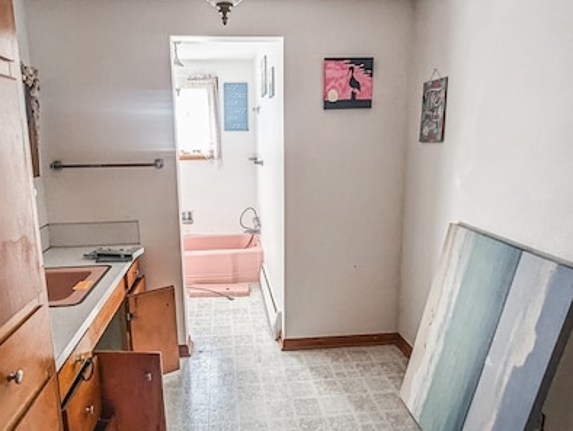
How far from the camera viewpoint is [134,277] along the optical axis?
7.25 feet

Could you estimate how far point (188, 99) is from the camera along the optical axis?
13.1 feet

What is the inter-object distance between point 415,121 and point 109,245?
2.03 metres

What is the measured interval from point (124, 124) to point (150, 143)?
186 millimetres

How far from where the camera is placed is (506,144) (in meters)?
1.67

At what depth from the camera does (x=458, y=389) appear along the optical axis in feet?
5.80

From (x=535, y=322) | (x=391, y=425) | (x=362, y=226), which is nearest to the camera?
(x=535, y=322)

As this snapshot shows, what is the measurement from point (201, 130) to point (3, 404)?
3589 millimetres

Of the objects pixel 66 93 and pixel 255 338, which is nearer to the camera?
pixel 66 93

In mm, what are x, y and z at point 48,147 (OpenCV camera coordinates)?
(-1417, -401, 2101)

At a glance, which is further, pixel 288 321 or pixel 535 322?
pixel 288 321

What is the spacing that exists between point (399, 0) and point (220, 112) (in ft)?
7.42

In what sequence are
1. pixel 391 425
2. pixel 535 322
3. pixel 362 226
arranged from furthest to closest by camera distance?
1. pixel 362 226
2. pixel 391 425
3. pixel 535 322

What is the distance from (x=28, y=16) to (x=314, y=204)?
77.7 inches

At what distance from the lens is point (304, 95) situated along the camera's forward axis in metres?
2.30

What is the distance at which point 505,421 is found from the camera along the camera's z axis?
4.90 ft

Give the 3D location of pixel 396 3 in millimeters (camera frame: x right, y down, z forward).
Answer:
(640, -1266, 2290)

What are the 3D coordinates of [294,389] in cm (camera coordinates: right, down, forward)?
(3, 100, 224)

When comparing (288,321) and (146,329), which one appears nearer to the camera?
(146,329)

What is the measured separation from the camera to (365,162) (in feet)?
8.07

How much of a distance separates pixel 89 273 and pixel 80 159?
750 millimetres

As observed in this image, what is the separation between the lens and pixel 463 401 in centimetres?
173

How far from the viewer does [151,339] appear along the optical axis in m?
2.15
